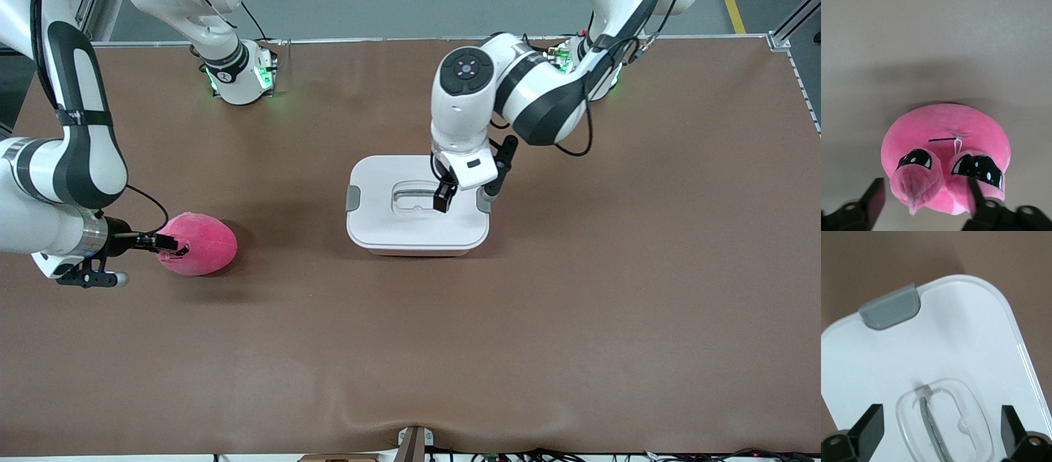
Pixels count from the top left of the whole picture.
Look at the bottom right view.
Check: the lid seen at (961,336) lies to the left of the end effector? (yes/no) no
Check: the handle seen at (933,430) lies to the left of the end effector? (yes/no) yes
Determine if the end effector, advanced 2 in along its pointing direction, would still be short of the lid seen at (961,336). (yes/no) yes
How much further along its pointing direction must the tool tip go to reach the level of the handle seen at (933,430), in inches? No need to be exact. 4
